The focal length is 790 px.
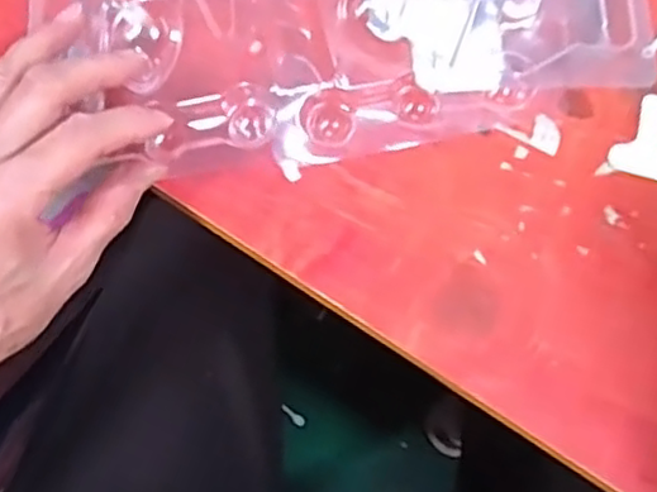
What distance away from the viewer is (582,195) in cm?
39.8

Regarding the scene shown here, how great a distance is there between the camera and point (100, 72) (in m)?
0.322

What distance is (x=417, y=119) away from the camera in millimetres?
365

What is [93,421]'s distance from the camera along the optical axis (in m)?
0.454

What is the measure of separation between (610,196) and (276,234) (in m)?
0.163

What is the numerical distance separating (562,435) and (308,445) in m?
0.675

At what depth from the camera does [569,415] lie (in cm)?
37.2

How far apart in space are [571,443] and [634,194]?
0.124 metres

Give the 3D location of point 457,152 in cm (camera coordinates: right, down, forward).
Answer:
(6.1, -4.6, 39.2)

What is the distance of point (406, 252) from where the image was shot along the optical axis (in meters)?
0.379

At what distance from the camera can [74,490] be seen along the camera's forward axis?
0.442 metres

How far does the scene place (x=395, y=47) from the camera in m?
0.388

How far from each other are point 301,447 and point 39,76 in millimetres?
778

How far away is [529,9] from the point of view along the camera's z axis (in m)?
0.401

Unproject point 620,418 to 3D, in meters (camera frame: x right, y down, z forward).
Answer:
(0.128, 0.076, 0.377)

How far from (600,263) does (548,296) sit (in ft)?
0.100

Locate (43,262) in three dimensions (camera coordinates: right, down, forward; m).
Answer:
(-0.118, 0.007, 0.315)

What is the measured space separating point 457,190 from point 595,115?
82 mm
